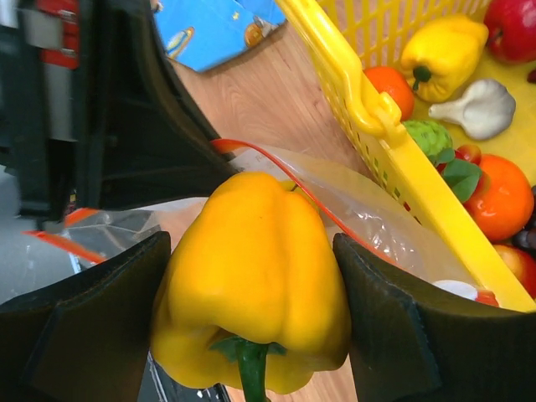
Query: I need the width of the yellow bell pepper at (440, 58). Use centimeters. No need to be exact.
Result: 9 centimeters
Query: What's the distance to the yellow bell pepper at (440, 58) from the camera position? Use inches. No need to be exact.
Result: 12 inches
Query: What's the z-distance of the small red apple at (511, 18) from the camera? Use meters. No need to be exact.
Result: 0.31 meters
